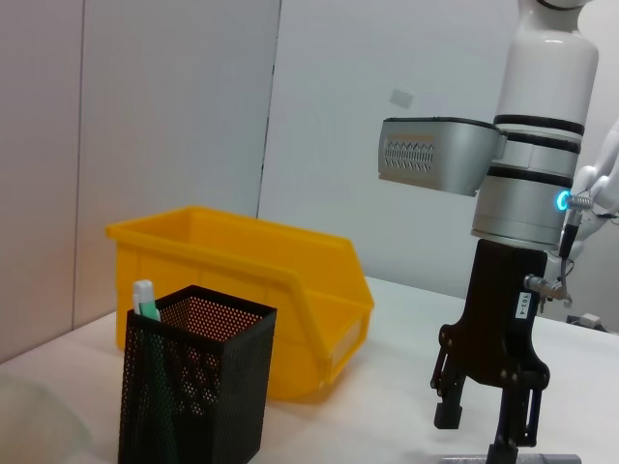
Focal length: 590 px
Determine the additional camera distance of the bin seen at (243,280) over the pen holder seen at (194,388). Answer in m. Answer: The distance from the camera to the bin seen at (243,280) minus the distance to the pen holder seen at (194,388) comes out to 0.117 m.
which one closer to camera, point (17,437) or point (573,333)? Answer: Weighing point (17,437) against point (573,333) for camera distance, the nearer is point (17,437).
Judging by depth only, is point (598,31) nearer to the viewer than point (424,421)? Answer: nope
